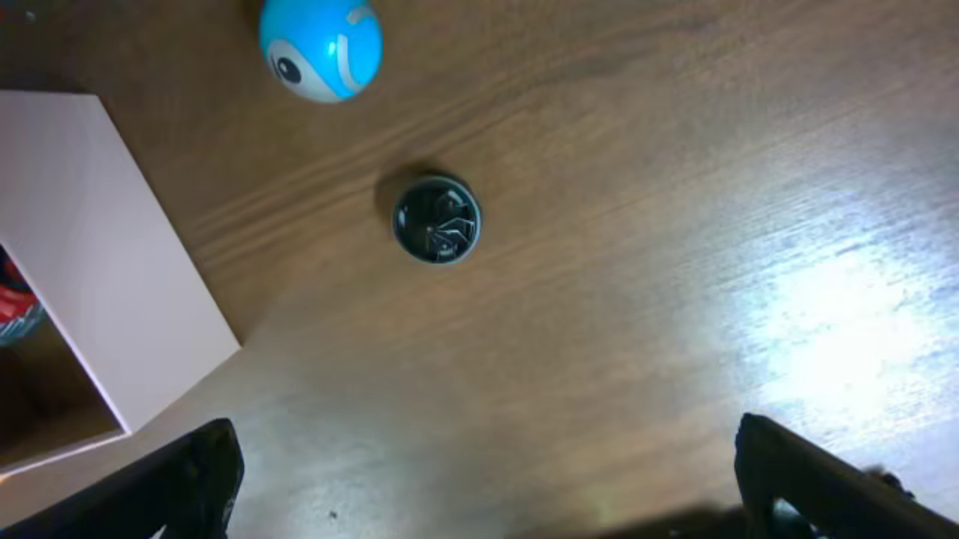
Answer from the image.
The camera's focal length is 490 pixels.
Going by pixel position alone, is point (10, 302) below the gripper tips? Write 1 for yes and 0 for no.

0

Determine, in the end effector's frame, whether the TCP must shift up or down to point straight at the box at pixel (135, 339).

down

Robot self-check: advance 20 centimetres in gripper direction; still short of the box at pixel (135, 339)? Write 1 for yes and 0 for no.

0

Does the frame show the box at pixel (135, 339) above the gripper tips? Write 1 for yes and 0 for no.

1

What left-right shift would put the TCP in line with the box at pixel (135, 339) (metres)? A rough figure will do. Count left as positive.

+0.19

